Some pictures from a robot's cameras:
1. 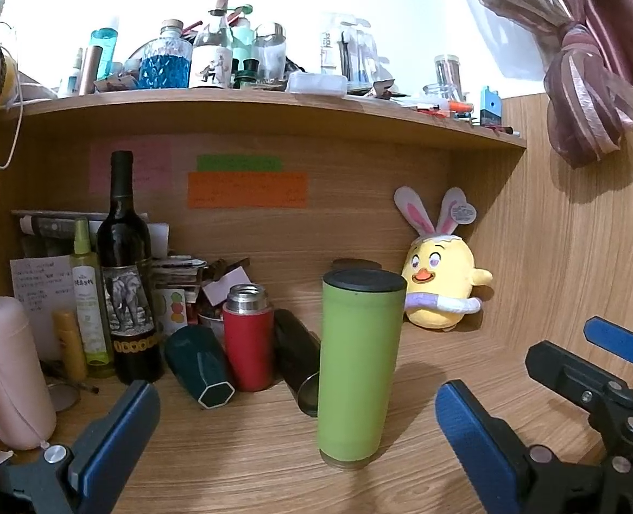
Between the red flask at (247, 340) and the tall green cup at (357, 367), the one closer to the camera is the tall green cup.
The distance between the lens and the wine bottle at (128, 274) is 0.344 meters.
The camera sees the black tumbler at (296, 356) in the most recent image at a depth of 0.387 meters.
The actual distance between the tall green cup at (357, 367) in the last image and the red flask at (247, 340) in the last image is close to 0.174 meters.
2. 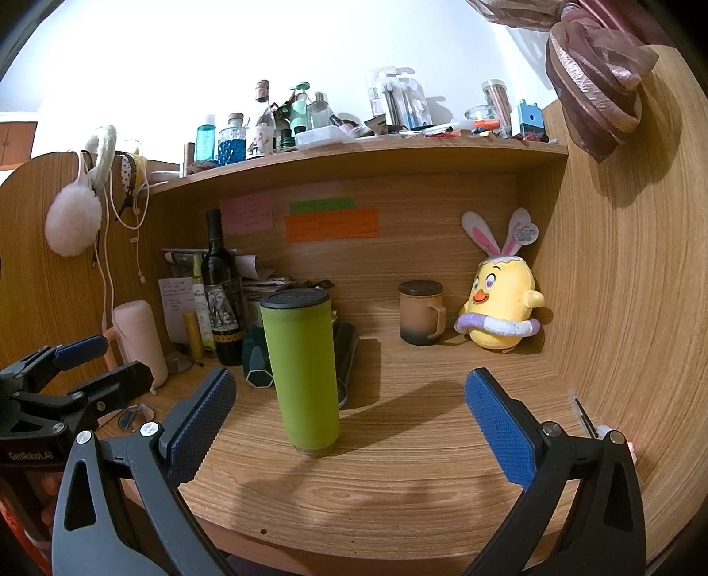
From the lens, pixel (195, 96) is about 0.546 meters away.
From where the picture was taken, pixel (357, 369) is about 0.473 meters away.
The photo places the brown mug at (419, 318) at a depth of 0.515 meters.
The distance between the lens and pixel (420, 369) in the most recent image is 0.452 meters.
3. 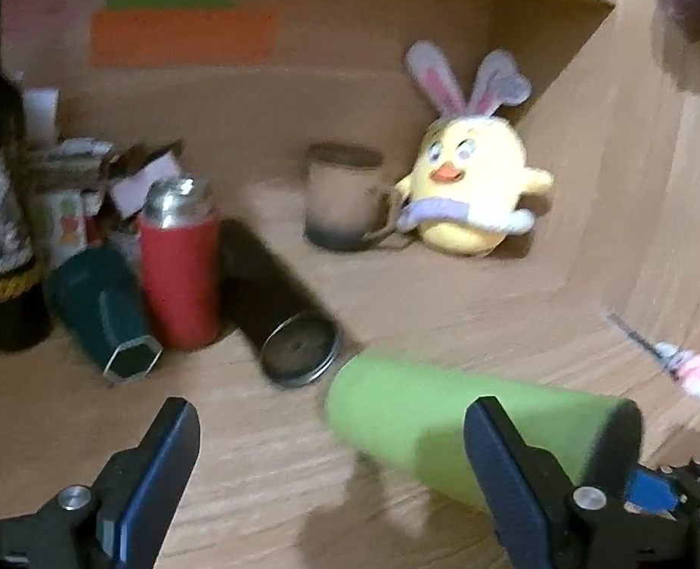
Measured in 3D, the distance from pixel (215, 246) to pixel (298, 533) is 0.211 meters.
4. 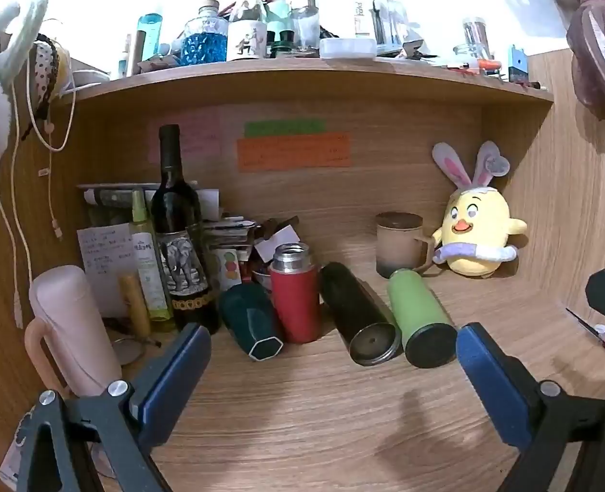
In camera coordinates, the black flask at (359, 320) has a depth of 0.335 meters.
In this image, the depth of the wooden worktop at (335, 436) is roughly 0.241 meters.
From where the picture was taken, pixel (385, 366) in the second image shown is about 0.475 meters away.
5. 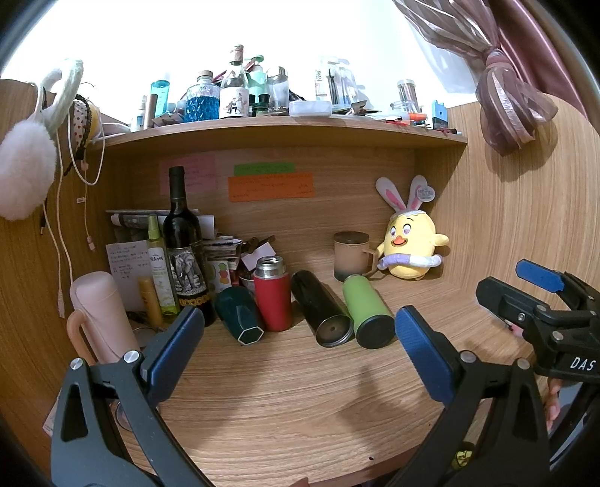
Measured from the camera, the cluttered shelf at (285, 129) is 0.347 meters away.
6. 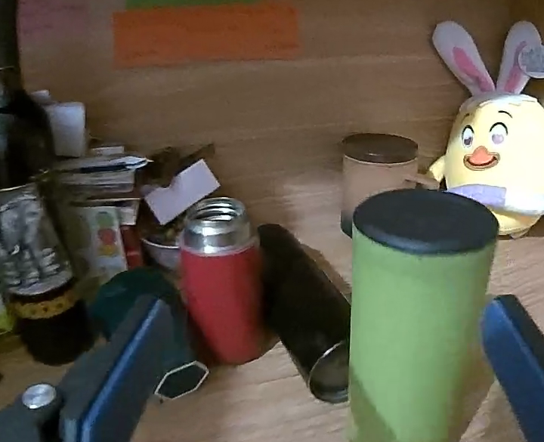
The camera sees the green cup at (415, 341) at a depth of 0.190 meters.
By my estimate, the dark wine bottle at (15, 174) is 0.297 meters from the camera.
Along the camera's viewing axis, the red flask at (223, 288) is 0.335 meters out.
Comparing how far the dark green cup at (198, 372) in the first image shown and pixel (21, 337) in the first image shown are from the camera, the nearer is pixel (21, 337) in the first image shown.
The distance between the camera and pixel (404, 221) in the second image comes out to 0.564 meters.
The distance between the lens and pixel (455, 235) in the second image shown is 0.554 meters.
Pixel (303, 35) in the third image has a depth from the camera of 0.496 meters.
